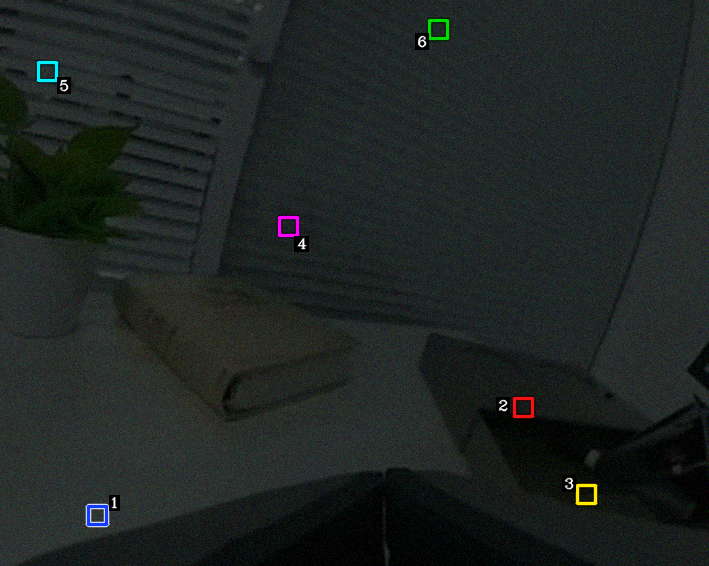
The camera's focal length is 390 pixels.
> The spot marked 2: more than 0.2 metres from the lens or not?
yep
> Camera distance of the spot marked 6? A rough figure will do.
0.54 metres
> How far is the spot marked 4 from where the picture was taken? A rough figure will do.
0.55 metres
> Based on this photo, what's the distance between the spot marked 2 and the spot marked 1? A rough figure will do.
0.33 metres
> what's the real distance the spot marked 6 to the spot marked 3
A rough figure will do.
0.64 metres
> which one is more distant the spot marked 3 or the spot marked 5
the spot marked 5
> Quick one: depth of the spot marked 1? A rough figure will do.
0.16 metres
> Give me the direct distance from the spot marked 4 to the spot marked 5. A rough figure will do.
0.36 metres
